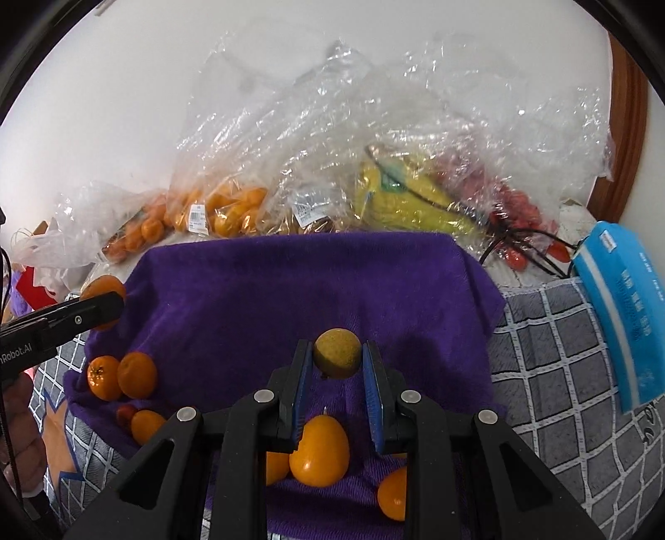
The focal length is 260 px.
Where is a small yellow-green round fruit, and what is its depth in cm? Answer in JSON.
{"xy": [338, 349], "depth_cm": 11.2}
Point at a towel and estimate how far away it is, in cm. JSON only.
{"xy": [220, 314], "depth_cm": 20.9}
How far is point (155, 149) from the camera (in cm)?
29.7
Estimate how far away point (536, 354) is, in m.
0.141
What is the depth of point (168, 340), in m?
0.196
